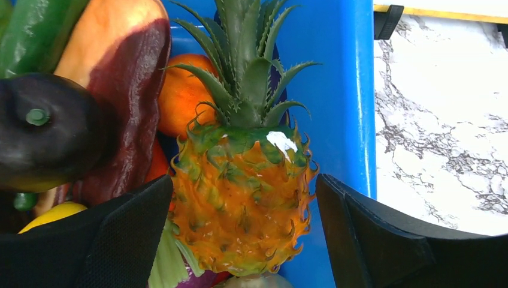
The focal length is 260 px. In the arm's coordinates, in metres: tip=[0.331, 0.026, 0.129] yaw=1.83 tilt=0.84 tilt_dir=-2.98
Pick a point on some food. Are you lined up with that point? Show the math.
Food: at (244, 171)
Where the gripper would land if lowered vertically: (243, 179)
Error right in the picture ≈ 0.001 m
Error up in the picture ≈ 0.006 m
Picture right, in the arm's axes = (cos(yaw), sin(yaw)) = (cos(1.83), sin(1.83)) = (-0.256, 0.967)
Picture up, in the arm's axes = (-sin(yaw), cos(yaw)) = (-0.967, -0.256)
Move = error right × picture right + error up × picture up = 0.001 × (-0.256, 0.967) + 0.006 × (-0.967, -0.256) = (-0.006, -0.001) m
Goal = tip + move = (0.331, 0.026) + (-0.006, -0.001) = (0.325, 0.025) m
Distance to move = √((-0.006)² + (-0.001)²) = 0.006 m
Lined up (within 0.02 m)? 0.006 < 0.02, so yes
